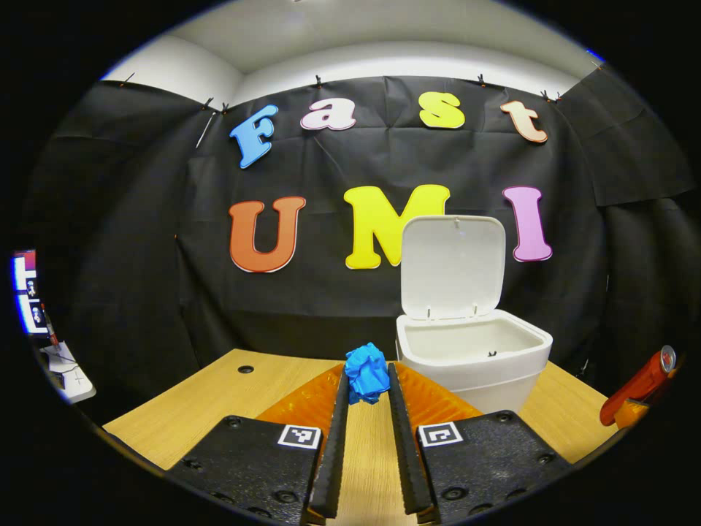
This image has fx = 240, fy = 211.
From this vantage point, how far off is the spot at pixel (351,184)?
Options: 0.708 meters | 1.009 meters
0.708 meters
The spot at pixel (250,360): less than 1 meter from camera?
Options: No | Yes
Yes
